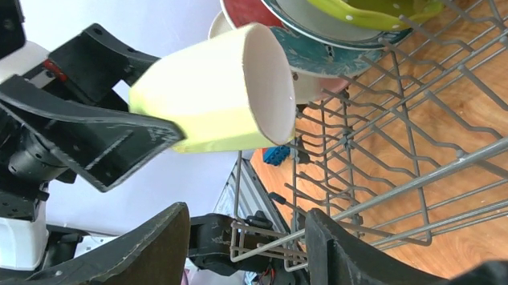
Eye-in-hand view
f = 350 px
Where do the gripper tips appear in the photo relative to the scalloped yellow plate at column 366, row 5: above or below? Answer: In the photo, the gripper tips are below the scalloped yellow plate at column 366, row 5.
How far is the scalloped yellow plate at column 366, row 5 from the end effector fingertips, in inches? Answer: About 10.4 in straight-line.
